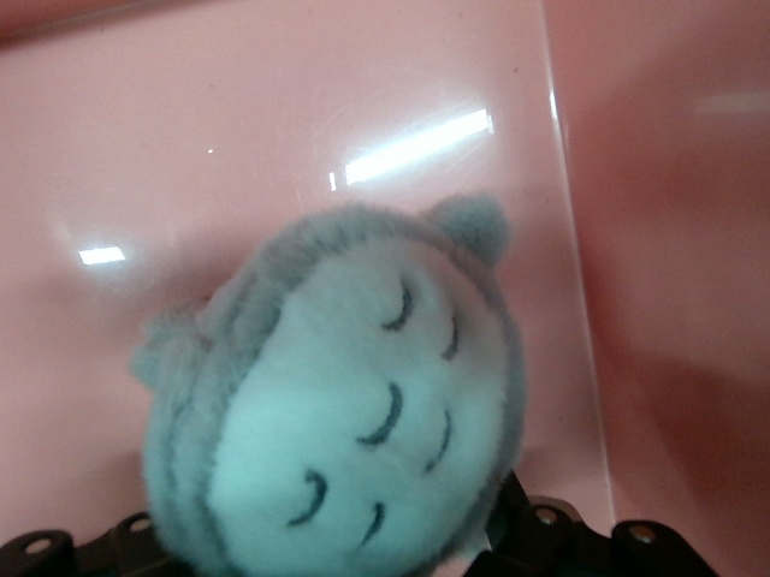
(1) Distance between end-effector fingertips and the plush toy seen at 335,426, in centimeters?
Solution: 8.3 cm.
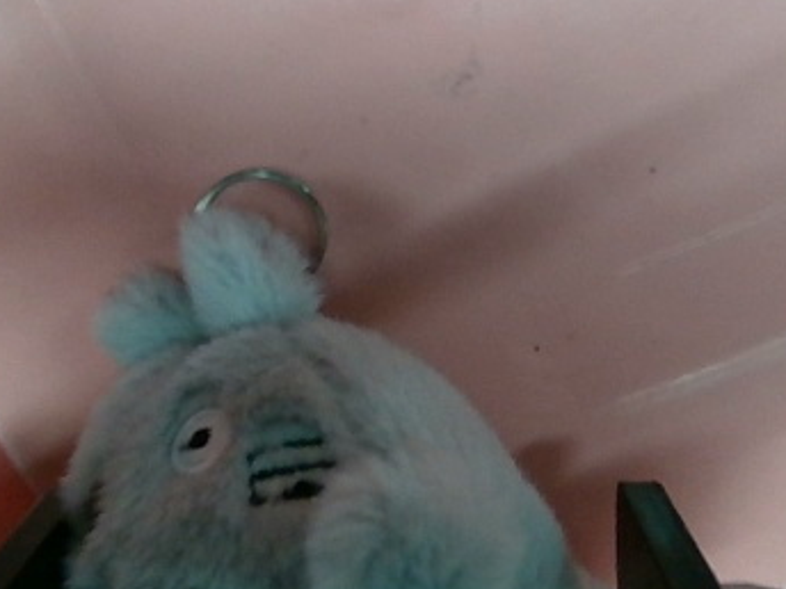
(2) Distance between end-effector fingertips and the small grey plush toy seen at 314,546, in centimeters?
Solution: 6.1 cm.
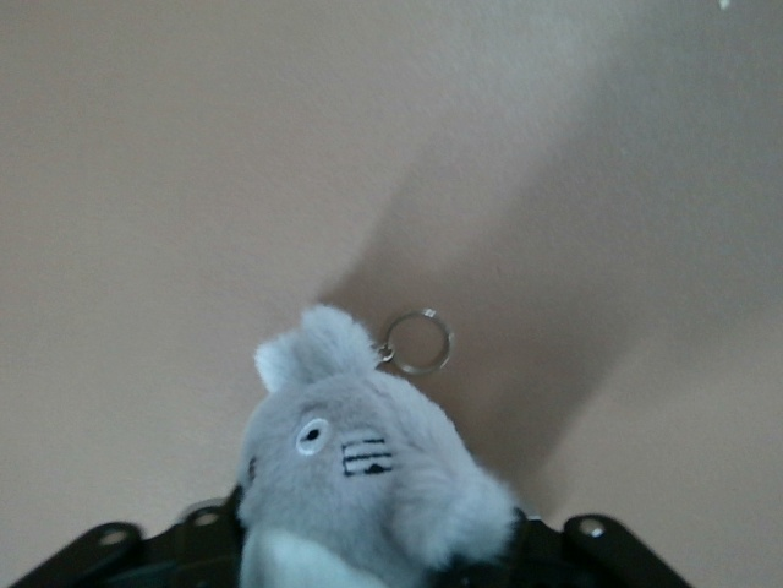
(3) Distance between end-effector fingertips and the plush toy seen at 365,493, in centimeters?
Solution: 6.0 cm.
